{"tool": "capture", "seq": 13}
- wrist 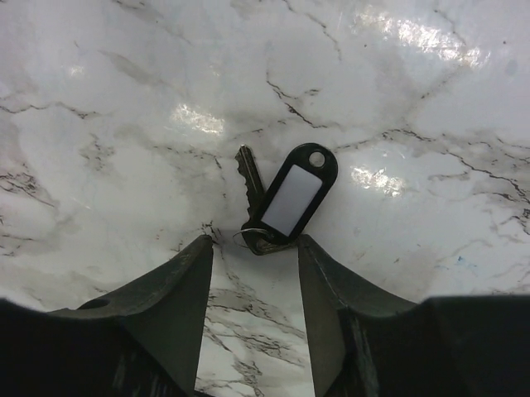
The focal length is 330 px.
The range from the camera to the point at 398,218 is 14.2 centimeters.
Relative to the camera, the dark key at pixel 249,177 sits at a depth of 14.0 centimeters.
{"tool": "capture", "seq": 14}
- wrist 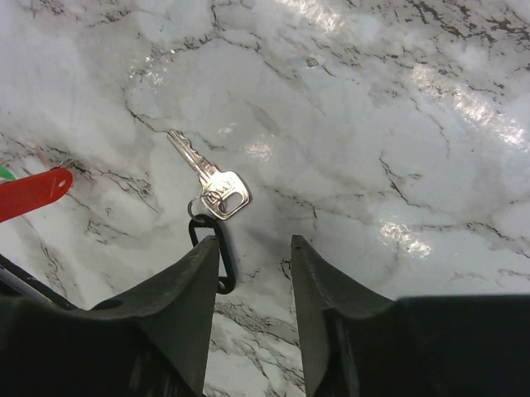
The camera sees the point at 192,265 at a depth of 10.5 centimeters.
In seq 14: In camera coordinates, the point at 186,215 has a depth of 17.7 centimeters.
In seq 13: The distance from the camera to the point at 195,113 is 13.0 centimeters.
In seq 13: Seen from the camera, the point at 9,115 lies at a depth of 13.8 centimeters.
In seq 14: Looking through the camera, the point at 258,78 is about 14.4 centimeters away.
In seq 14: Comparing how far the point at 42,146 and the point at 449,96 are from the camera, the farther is the point at 42,146.
